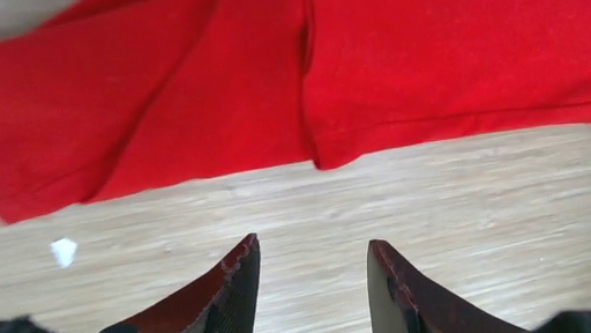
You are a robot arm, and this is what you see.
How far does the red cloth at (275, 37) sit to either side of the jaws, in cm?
Left: 1.8 cm
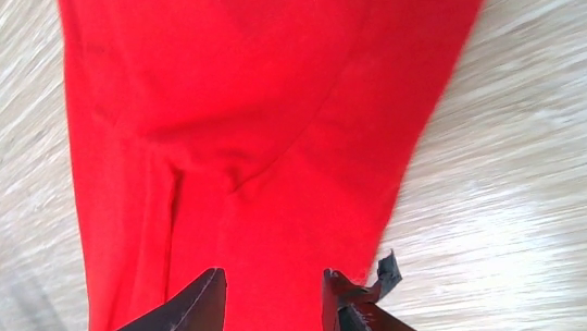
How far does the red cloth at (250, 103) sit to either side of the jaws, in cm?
Left: 1.4 cm
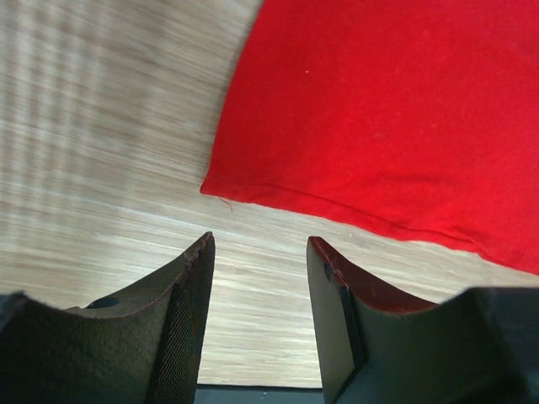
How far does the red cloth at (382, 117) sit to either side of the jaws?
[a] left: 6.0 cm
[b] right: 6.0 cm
b
